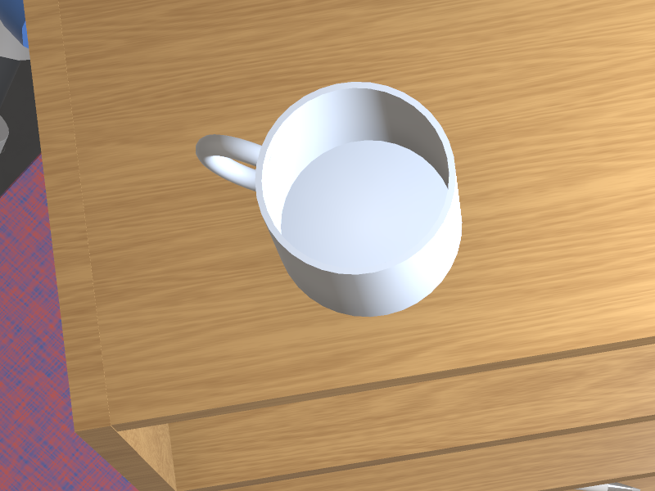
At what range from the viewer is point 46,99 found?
1135 millimetres

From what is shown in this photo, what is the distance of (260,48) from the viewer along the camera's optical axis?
113.2 centimetres

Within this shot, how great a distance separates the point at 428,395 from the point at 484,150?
224mm

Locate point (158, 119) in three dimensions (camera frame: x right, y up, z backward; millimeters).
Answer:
(-83, 62, -1127)

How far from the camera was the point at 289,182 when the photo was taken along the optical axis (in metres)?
1.101

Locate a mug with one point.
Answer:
[353,195]

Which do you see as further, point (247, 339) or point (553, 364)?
point (553, 364)

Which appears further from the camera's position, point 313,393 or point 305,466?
point 305,466

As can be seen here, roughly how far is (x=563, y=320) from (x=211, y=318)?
0.168 meters

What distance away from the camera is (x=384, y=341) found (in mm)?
1088

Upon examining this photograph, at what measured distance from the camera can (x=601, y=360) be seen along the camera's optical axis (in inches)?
50.61

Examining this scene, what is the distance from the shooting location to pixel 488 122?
1.112 meters

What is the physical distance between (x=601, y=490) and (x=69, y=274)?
2.190 feet

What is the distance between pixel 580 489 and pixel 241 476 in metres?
0.454

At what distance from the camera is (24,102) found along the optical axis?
278.5 centimetres

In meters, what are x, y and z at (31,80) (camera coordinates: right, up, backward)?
(-0.360, 0.201, -2.792)

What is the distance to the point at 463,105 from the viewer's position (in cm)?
111.5

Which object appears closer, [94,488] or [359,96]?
[359,96]
